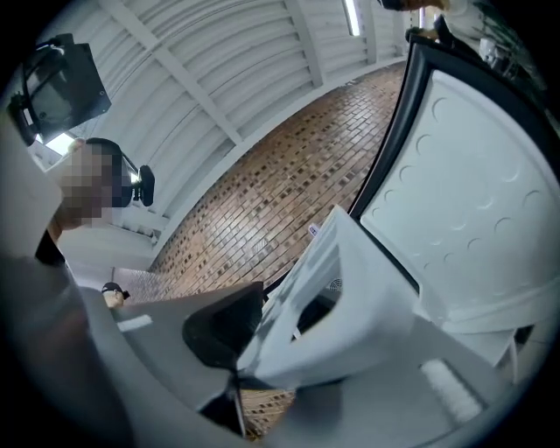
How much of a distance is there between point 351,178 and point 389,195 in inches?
26.36

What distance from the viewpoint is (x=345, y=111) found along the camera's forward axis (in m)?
1.011

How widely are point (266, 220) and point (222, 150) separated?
1260mm

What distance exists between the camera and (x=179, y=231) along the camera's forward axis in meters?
1.296

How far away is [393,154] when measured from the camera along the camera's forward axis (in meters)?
0.169

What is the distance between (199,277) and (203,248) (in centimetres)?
26.7

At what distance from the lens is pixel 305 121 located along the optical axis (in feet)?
3.715

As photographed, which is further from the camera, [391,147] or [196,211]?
[196,211]

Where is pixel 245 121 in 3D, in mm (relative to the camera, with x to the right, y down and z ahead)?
(-458, -1264, 1414)

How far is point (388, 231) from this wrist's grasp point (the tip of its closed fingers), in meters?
0.307

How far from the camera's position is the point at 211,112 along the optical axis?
1.003 metres

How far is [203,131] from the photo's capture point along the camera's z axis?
1213mm

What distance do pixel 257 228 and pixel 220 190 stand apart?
640 millimetres

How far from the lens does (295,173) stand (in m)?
0.969

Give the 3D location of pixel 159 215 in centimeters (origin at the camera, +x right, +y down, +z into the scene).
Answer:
(-171.8, -7.2, 147.4)

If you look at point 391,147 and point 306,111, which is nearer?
point 391,147

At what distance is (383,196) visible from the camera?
23.7 centimetres

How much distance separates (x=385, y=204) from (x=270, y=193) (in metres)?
0.826

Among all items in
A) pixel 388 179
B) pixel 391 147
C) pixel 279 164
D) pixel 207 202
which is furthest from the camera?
pixel 207 202

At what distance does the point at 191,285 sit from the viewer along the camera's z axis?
3.294ft

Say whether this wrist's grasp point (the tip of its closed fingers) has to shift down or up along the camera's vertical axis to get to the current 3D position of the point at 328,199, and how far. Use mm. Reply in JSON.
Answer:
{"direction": "up", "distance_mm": 193}

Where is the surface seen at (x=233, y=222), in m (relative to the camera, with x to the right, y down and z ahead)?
(-0.393, 0.015, 1.036)

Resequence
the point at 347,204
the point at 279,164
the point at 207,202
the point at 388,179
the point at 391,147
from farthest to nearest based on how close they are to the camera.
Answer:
the point at 207,202
the point at 279,164
the point at 347,204
the point at 388,179
the point at 391,147

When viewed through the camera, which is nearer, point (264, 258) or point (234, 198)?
point (264, 258)

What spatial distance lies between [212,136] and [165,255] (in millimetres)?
1556

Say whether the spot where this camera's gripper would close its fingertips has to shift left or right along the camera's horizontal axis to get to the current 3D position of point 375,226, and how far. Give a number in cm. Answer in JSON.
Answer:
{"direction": "right", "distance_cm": 24.2}

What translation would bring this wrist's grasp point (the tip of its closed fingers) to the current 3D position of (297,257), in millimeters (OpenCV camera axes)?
(100, 169, 669)
